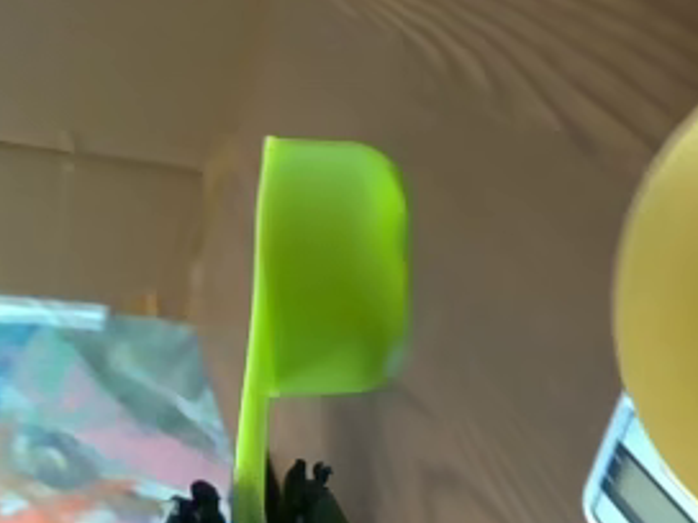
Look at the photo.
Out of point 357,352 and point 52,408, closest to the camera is point 357,352.
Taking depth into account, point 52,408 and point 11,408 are 5.4 centimetres apart.
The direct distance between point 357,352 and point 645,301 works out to 16.7 centimetres.
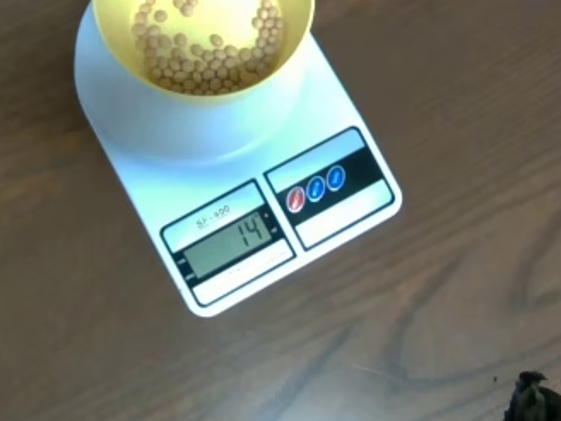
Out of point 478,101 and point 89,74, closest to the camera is point 89,74.
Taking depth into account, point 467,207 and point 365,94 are 10.2 centimetres apart.
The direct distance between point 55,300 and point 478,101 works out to 31.0 centimetres.
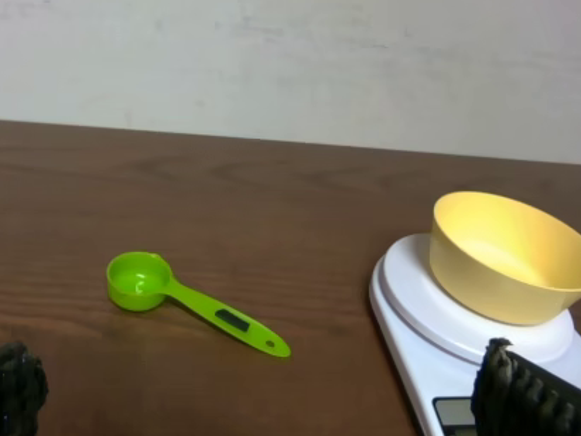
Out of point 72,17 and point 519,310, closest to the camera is point 519,310.
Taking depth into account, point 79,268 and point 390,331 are 23.9 centimetres apart.
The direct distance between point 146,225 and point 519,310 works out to 30.5 centimetres.
